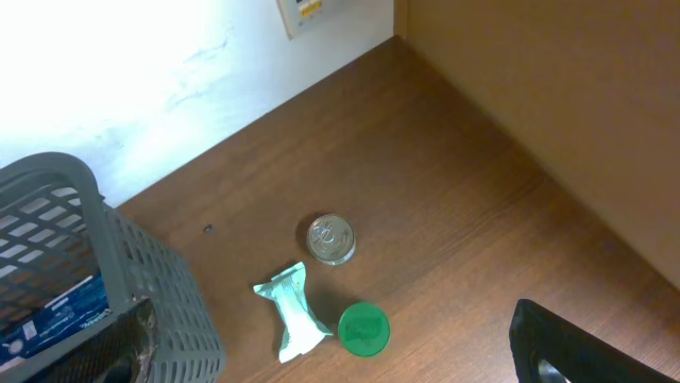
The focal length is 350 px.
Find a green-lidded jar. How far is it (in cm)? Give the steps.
Position in the image: (364, 322)
Edge pixels: (345, 311), (383, 349)
Apparent size = √((383 - 345)² + (349 - 311)²) = 54 px
Physical size ≈ 6.4 cm
Distance = focal length × physical size / apparent size = 350 × 6.4 / 54 = 41.5 cm
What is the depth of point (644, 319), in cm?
47.2
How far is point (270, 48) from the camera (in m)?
0.569
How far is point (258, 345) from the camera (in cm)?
51.7
